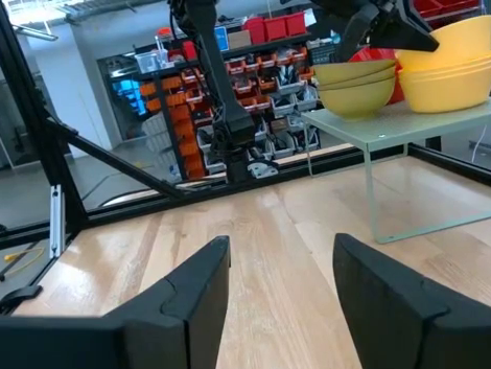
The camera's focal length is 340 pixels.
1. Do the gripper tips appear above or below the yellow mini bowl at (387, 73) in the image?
below
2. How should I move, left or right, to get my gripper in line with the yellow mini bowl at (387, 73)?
right
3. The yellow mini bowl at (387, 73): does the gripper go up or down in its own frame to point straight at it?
up
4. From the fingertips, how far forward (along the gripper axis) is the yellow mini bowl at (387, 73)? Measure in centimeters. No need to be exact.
39
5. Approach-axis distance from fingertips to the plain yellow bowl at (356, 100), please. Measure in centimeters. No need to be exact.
39
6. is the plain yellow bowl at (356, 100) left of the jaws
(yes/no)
no
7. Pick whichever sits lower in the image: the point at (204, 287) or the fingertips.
the point at (204, 287)
